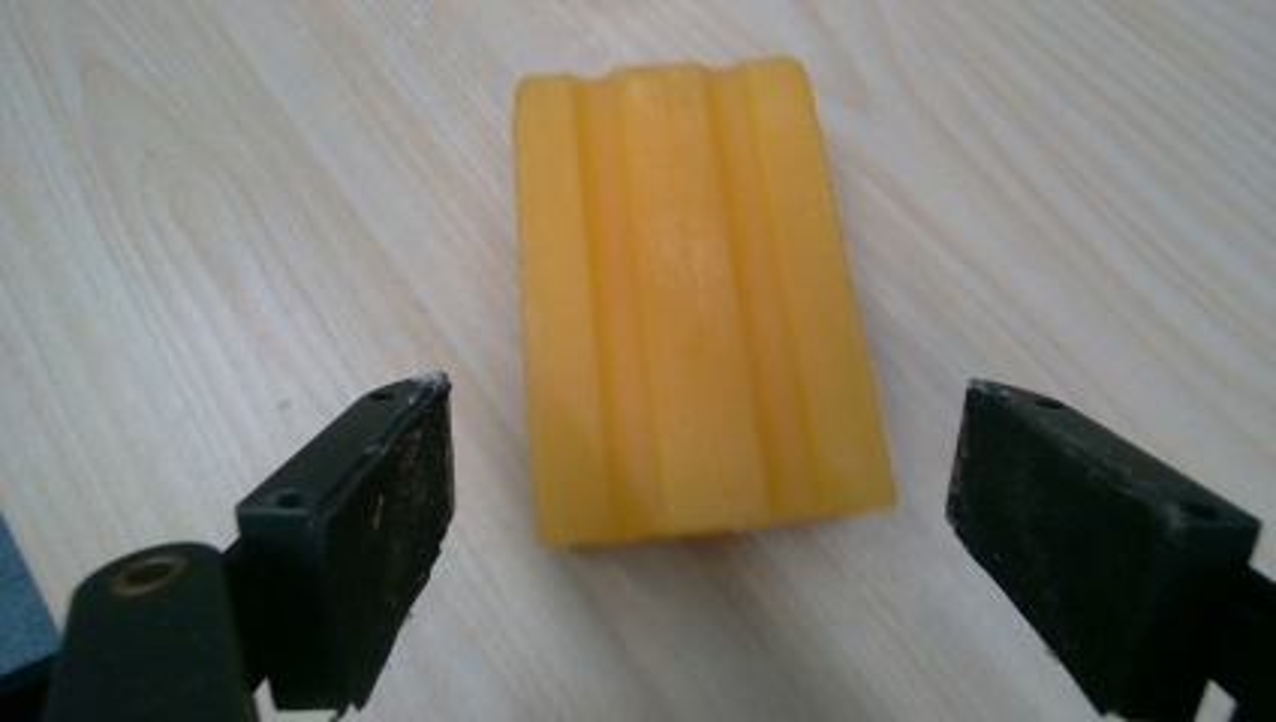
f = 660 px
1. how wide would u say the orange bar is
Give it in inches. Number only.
2.7
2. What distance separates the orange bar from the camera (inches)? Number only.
5.4
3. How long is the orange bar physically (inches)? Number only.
4.1
